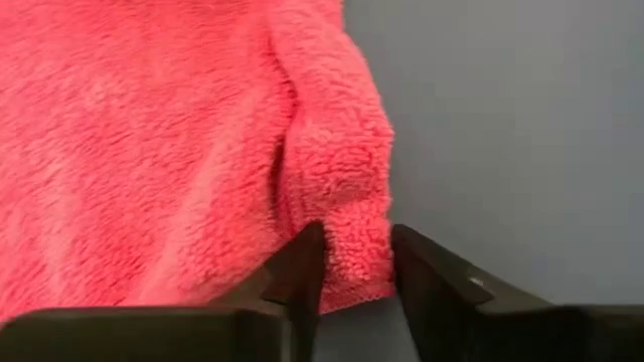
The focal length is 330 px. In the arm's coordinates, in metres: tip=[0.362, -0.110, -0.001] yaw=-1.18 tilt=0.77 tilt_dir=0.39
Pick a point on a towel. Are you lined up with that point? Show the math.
Towel: pixel (197, 134)
Where the gripper would land if lowered vertically: (354, 240)
Gap right in the picture: about -0.059 m
Gap up in the picture: about 0.041 m
Picture right, in the arm's axes = (cos(yaw), sin(yaw)) = (cos(-1.18), sin(-1.18)) = (0.381, -0.925)
Picture up, in the arm's axes = (-sin(yaw), cos(yaw)) = (0.925, 0.381)
Move = gap right * picture right + gap up * picture up = -0.059 * (0.381, -0.925) + 0.041 * (0.925, 0.381) = (0.015, 0.070) m
Goal = tip + move = (0.362, -0.110) + (0.015, 0.070) = (0.377, -0.040) m
Distance to move = sqrt(0.015^2 + 0.070^2) = 0.072 m
Lined up (within 0.02 m)? 0.072 >= 0.02, so no
